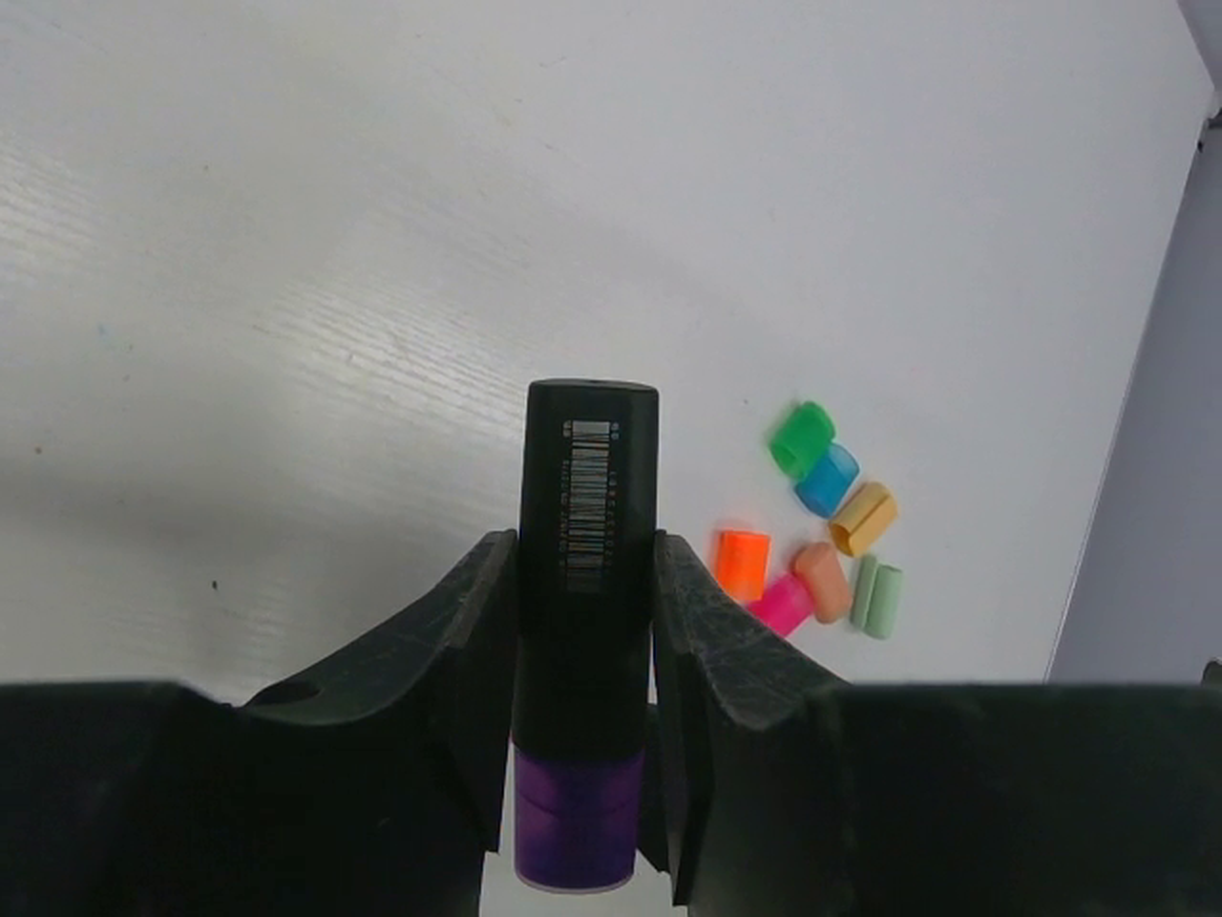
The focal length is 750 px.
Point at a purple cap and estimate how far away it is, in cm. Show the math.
Location: (579, 807)
Edges: (516, 819), (636, 823)
Size in the image = √((636 - 516)² + (823 - 819)²) = 120 px
Actual size ≈ 2.4 cm
Distance from the camera = focal length · actual size / size in the image = 750 · 2.4 / 120 = 15.0 cm
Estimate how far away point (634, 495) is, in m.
0.138
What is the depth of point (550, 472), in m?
0.136
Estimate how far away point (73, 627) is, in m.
0.204
